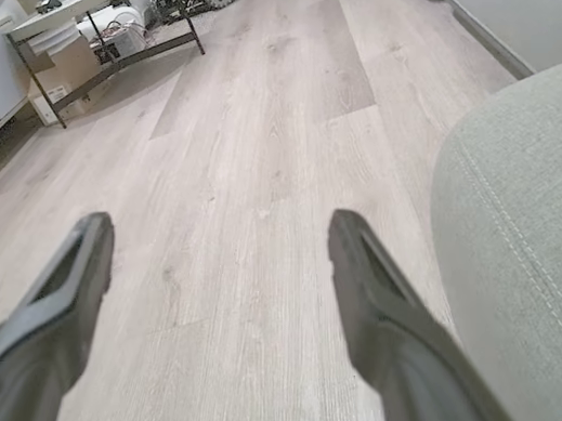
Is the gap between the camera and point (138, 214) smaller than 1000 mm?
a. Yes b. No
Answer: b.
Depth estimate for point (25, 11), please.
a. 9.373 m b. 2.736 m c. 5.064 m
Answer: b.
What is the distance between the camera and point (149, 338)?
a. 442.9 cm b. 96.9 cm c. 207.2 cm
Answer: b.
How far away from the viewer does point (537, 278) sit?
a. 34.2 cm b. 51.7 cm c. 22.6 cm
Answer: a.
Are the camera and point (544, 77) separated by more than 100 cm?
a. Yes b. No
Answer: b.
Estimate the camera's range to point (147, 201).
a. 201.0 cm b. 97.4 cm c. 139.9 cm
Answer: c.
